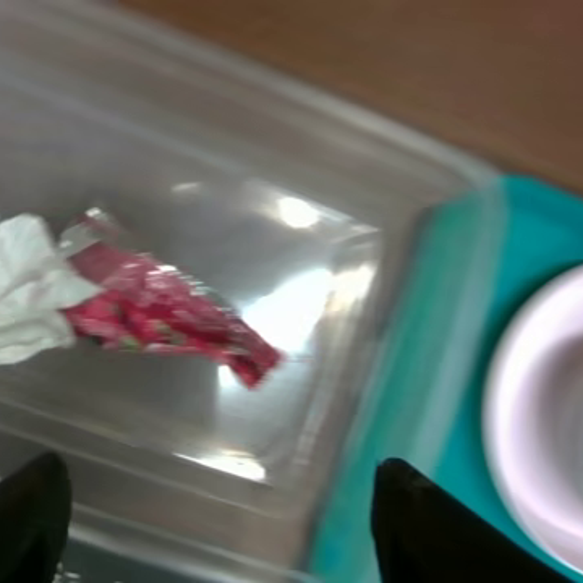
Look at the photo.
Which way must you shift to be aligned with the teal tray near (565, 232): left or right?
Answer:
right
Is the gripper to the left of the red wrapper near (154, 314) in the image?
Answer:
no
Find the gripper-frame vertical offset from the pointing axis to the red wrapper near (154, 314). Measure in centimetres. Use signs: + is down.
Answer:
5.4
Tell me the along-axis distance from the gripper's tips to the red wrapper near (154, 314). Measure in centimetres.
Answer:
16.1
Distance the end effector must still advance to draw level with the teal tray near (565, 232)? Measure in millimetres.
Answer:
233
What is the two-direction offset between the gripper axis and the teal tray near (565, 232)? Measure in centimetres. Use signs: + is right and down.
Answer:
[20.9, 3.5]
